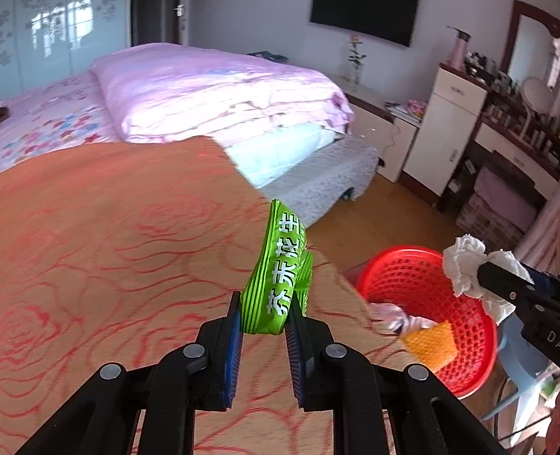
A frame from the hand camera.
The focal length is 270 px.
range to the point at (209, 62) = 907 millimeters
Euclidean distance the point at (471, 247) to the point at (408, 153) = 1456 millimeters
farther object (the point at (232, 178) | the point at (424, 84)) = the point at (424, 84)
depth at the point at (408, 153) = 1413 millimeters
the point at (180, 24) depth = 2656 millimeters
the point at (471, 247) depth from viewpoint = 167 millimeters
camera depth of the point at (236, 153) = 743 millimeters
